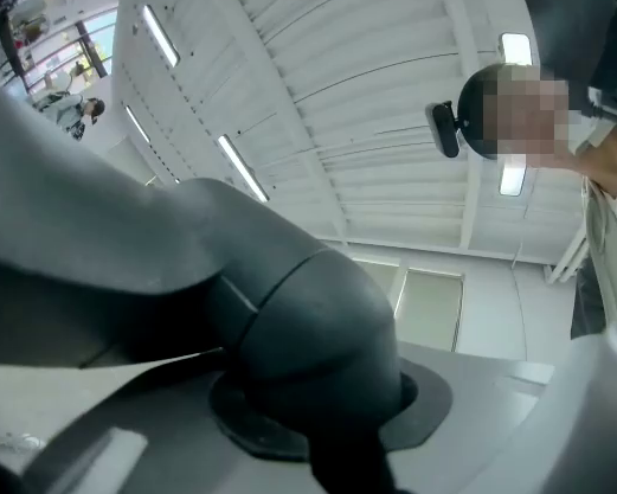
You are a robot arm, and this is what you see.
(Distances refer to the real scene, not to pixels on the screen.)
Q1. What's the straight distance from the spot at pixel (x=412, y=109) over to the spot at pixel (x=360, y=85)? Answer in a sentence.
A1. The direct distance between the spot at pixel (x=412, y=109) and the spot at pixel (x=360, y=85) works out to 0.49 m.

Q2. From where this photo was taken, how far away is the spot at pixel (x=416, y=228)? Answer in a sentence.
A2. From the lens, the spot at pixel (x=416, y=228) is about 2.07 m away.

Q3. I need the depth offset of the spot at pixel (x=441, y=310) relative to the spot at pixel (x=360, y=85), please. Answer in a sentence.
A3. Along the depth axis, the spot at pixel (x=441, y=310) lies beyond the spot at pixel (x=360, y=85) by 0.55 m.

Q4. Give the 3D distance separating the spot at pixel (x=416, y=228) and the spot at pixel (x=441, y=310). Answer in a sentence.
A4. The direct distance between the spot at pixel (x=416, y=228) and the spot at pixel (x=441, y=310) works out to 1.09 m.

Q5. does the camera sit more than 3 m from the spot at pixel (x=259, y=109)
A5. Nope.

